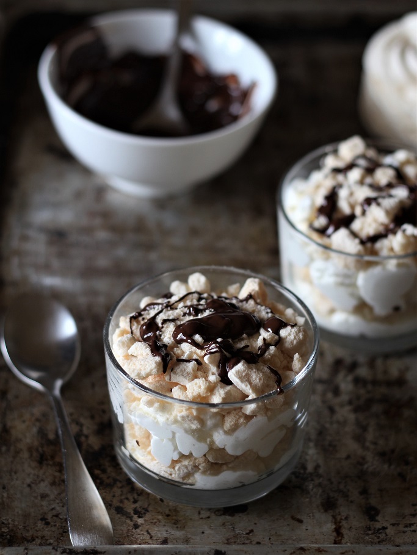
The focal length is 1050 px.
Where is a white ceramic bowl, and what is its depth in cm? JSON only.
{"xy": [162, 152], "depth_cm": 53.1}
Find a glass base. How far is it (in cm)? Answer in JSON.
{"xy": [199, 494], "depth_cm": 40.9}
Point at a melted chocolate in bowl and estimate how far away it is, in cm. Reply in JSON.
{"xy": [142, 85], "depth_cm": 61.4}
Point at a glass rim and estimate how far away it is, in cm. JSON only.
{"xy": [231, 404], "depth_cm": 37.5}
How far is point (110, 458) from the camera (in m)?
0.44
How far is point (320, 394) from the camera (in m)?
0.47
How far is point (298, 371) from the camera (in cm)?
39.8
